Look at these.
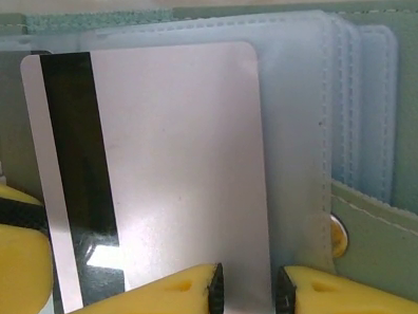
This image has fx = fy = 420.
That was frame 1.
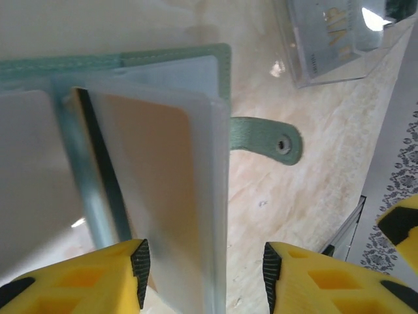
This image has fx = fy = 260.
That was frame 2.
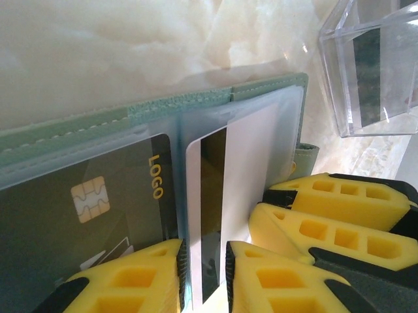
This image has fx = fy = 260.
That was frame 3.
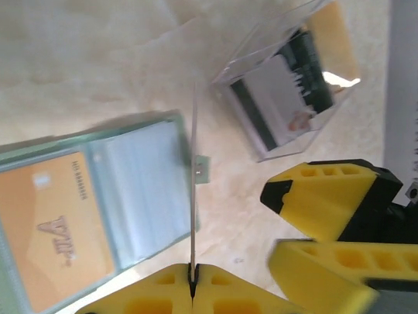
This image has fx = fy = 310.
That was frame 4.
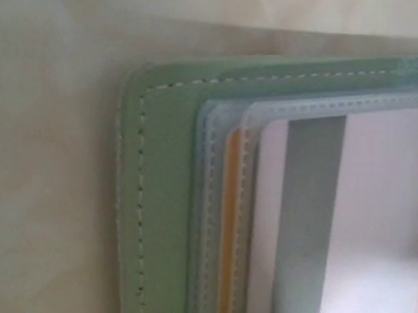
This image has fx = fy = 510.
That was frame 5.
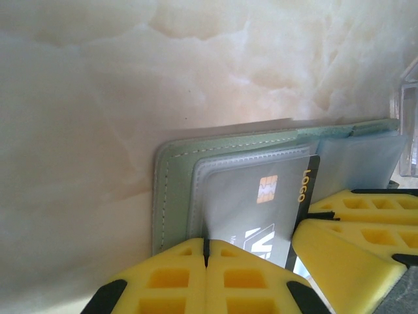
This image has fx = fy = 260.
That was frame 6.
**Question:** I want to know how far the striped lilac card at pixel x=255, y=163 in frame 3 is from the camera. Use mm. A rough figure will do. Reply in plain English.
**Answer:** 111 mm from the camera.

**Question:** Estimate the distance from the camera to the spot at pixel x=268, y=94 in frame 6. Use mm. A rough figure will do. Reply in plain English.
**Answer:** Depth: 89 mm.

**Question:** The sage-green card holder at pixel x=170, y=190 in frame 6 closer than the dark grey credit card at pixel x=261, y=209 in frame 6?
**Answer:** yes

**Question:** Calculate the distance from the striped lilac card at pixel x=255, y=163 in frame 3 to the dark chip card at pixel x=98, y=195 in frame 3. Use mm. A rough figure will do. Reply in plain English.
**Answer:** Around 66 mm.

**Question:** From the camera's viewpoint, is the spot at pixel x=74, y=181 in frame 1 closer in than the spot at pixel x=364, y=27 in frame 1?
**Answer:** no

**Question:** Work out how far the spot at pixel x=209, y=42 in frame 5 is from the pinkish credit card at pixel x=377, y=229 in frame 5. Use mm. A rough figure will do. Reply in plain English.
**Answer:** Around 51 mm, point to point.

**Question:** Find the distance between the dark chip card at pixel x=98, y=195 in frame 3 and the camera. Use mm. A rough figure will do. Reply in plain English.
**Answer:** Approximately 69 mm.

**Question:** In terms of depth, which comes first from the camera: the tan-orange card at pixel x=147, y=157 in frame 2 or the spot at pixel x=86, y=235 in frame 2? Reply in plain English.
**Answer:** Should be the tan-orange card at pixel x=147, y=157 in frame 2.

